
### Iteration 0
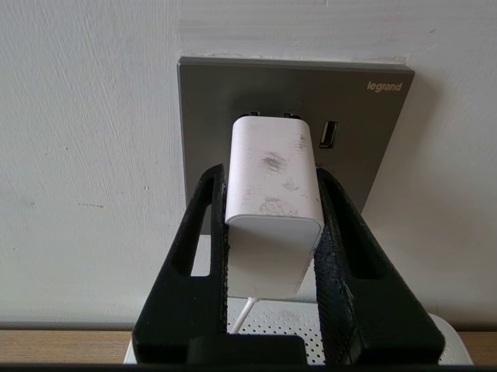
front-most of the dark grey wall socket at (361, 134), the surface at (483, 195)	the dark grey wall socket at (361, 134)
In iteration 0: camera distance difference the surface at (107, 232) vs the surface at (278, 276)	6.6 centimetres
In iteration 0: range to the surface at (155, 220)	18.1 centimetres

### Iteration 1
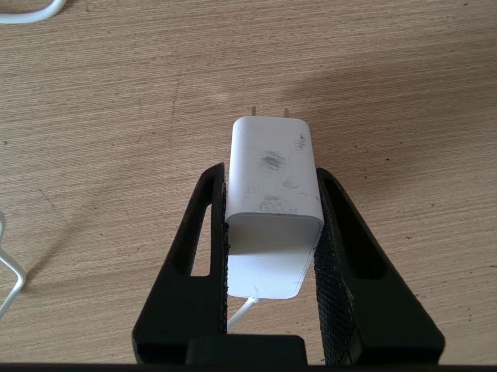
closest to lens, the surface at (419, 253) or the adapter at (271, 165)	the adapter at (271, 165)
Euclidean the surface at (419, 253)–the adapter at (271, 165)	12.8 centimetres
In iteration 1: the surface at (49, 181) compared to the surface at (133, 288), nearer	the surface at (49, 181)
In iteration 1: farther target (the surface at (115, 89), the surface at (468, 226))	the surface at (468, 226)
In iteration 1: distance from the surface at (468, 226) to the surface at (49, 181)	21.7 centimetres
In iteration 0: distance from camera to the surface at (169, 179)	16.4 centimetres
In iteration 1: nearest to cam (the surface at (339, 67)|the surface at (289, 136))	the surface at (289, 136)
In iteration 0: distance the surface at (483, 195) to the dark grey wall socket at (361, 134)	8.6 centimetres
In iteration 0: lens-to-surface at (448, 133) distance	15.3 centimetres
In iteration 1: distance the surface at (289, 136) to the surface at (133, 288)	12.0 centimetres
